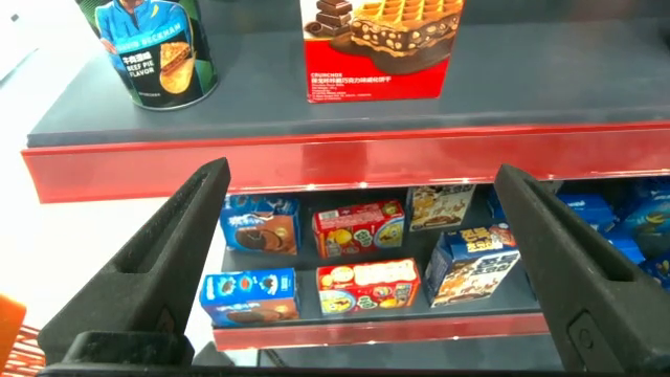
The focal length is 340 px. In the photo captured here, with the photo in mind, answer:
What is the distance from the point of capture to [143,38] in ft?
0.678

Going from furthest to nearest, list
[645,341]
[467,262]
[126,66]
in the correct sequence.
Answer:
1. [467,262]
2. [126,66]
3. [645,341]

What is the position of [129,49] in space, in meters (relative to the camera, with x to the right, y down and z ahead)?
(-0.128, -0.089, 0.211)

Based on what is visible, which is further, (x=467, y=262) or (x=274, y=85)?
(x=467, y=262)

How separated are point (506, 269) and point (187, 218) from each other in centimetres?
47.2

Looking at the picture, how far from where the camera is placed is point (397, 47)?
0.696 feet

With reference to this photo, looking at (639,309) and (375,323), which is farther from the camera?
(375,323)

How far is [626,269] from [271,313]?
1.549ft

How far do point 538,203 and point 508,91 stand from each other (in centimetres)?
17.4

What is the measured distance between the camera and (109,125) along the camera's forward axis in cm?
23.1

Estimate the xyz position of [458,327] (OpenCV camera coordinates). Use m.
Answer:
(0.189, 0.205, 0.525)

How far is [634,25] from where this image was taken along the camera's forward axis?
0.307 m

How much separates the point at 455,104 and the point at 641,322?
7.53 inches

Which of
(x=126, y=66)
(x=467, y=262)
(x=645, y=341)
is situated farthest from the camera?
(x=467, y=262)

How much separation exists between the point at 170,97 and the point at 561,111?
0.266 metres

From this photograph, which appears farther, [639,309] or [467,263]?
[467,263]

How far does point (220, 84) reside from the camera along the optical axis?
0.859 feet

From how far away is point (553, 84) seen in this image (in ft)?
0.822

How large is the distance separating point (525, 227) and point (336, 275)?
39.3cm

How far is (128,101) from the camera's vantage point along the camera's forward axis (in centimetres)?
25.0

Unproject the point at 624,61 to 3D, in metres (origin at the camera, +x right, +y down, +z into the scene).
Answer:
(0.229, -0.105, 0.269)

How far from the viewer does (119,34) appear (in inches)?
8.05

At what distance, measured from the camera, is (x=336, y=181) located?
0.787 feet
